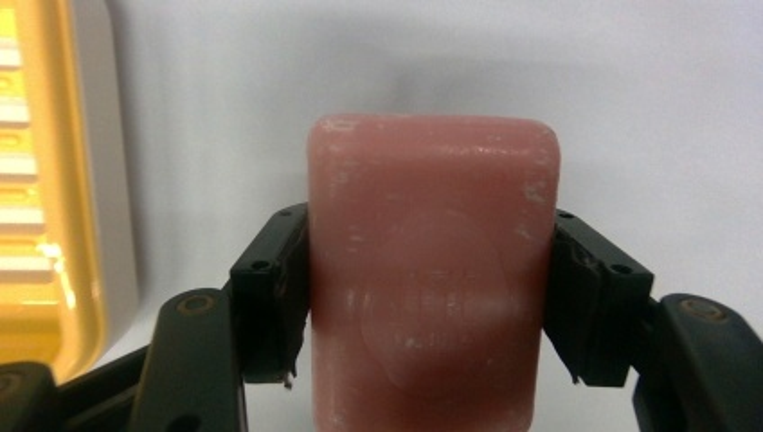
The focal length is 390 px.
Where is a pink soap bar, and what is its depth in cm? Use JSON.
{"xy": [432, 186], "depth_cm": 6.6}
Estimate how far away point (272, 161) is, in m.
0.140
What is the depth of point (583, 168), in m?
0.149
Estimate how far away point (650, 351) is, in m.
0.063
